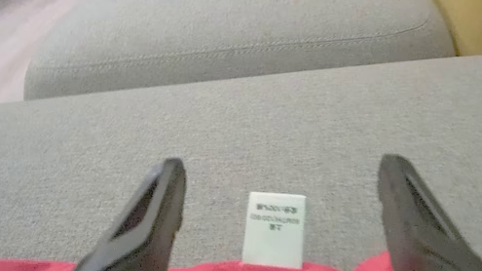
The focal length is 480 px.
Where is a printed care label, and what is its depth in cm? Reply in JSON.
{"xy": [275, 209], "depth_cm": 20.9}
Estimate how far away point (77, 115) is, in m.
0.396
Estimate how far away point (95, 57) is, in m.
0.595
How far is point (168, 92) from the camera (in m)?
0.426
